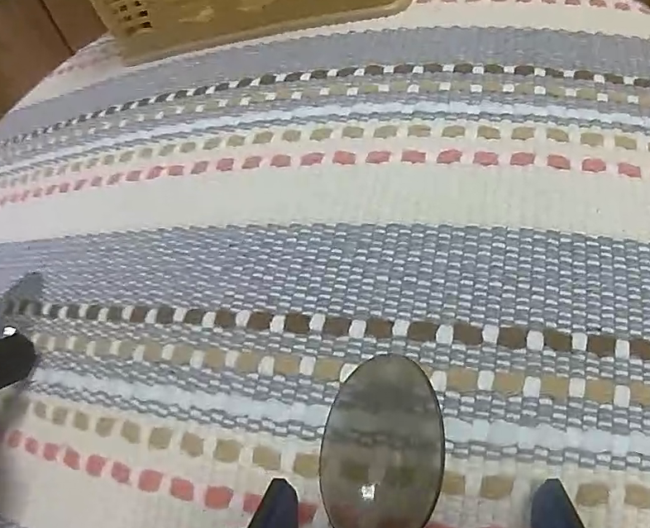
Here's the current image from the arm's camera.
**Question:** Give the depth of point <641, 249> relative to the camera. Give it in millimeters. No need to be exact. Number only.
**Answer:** 138

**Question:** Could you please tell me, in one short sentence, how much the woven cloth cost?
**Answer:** I can't tell its price from the photo.

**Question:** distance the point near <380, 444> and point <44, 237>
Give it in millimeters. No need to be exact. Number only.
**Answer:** 202

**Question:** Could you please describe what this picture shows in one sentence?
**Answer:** A striped woven cloth in cream, grey, brown and pink fills most of the view, with part of a tan basket at the top, a see-through oval object near the bottom between two dark gripper tips, and a dark object at the left edge.

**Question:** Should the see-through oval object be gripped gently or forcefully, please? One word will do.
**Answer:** Gently

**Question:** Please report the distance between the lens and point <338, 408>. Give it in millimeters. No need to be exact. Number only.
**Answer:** 132

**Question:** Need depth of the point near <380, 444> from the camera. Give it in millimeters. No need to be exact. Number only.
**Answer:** 121

